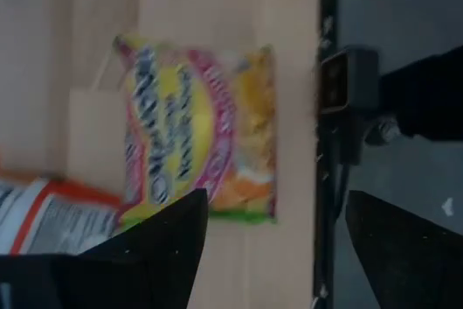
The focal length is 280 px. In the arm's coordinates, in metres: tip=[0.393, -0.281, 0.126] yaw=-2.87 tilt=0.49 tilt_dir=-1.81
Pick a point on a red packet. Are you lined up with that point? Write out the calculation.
Red packet: at (37, 212)
Going straight down, the gripper lands at: (238, 191)
Offset right in the image: about -0.123 m
Offset up in the image: about -0.012 m
Image right, in the arm's axes = (cos(yaw), sin(yaw)) = (cos(-2.87), sin(-2.87)) = (-0.963, -0.268)
Image up, in the arm's axes = (-sin(yaw), cos(yaw)) = (0.268, -0.963)
Move = offset right * image right + offset up * image up = -0.123 * (-0.963, -0.268) + (-0.012) * (0.268, -0.963) = (0.115, 0.045) m
New position = tip + move = (0.393, -0.281) + (0.115, 0.045) = (0.508, -0.236) m
Distance to move = sqrt(0.115^2 + 0.045^2) = 0.123 m
Lined up (within 0.02 m)? 0.123 >= 0.02, so no
